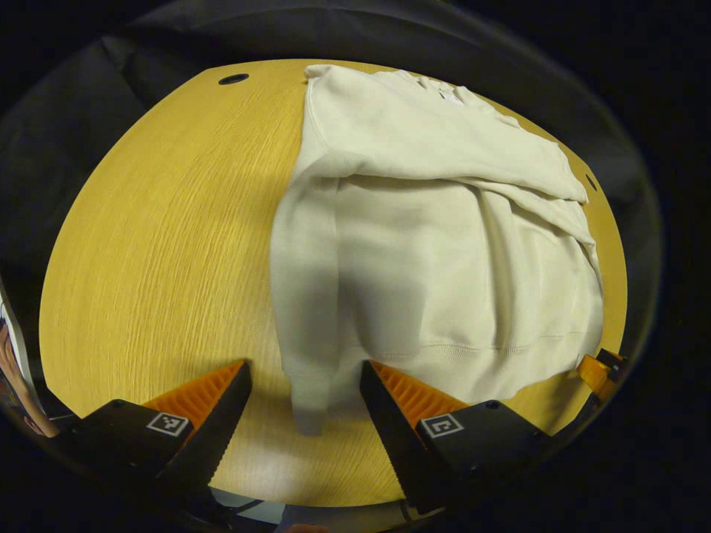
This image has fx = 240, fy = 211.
Question: Point <175, 231> is how far from the camera, in centimeters? Reply in plain English.
Answer: Point <175, 231> sits about 13.1 cm away.

Question: Report the depth value at point <417, 357>. (Unit: centimeters) Reply in plain English.
Answer: Roughly 13.9 cm from the viewpoint.

Question: How far is point <175, 231> away from point <209, 157>, in centimeters? Reply in plain English.
Answer: Approximately 7.7 cm.

Question: How much more distant from the viewpoint is point <228, 141> than point <147, 211>, in centimeters? Reply in plain English.
Answer: Approximately 2.4 cm.

Question: Compute the norm of the vector from point <228, 141> to point <147, 211>. (Unit: centimeters) Reply in plain English.
Answer: Estimated: 9.5 cm.

Question: Compute the depth of point <202, 155> in camera coordinates. (Unit: centimeters) Reply in plain English.
Answer: Point <202, 155> sits about 14.6 cm away.

Question: Depth estimate for point <367, 348>, please. (Unit: centimeters) Reply in plain English.
Answer: About 13.9 cm.

